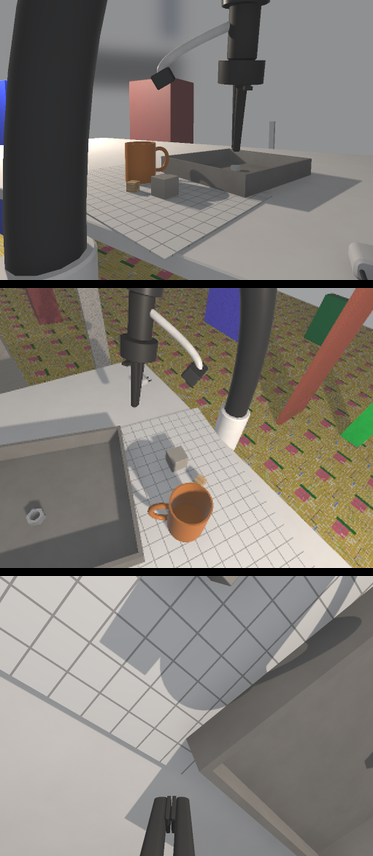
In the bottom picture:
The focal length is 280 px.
**Okay, the surface at <131, 725> versus the surface at <311, 801>: which one's closer to the camera?**
surface at <131, 725>

**Which of these is closer to the viewer: the surface at <151, 617> or the surface at <311, 700>?**
surface at <151, 617>

**Let me check the distance from the surface at <311, 801> to the surface at <50, 805>. In cm, please.**
28.6

**Judging from the image, how far is the surface at <151, 617> from the surface at <135, 677>? In cm, please.**
4.6

**Camera distance of the surface at <50, 805>? In cm, please.**
26.3

**What's the distance to the surface at <26, 780> from the camera position? In cm, please.**
24.5

